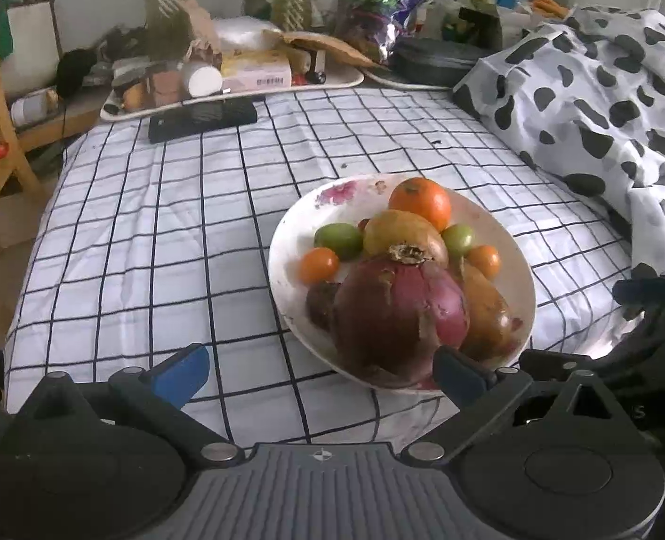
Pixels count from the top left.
[INFO] black phone pixel: (202,117)
[INFO] the spot at (380,405) depth (from camera): 21 cm.
[INFO] white flowered plate in frame: Yes.
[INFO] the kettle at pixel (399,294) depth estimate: No kettle in view.
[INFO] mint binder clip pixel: Can't see any mint binder clip.
[INFO] deeper object, the spot at (127,154) vs the spot at (349,287): The spot at (127,154).
